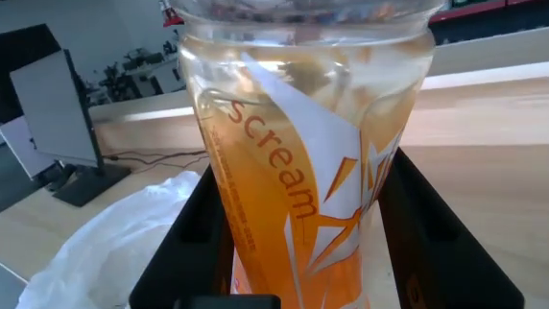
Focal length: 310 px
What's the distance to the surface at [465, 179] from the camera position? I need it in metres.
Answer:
0.430 m
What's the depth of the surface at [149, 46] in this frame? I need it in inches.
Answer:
158.4 in
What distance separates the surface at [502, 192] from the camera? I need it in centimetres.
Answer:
38.9 cm
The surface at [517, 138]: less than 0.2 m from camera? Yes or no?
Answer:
no
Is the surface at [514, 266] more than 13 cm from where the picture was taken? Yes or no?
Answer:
yes
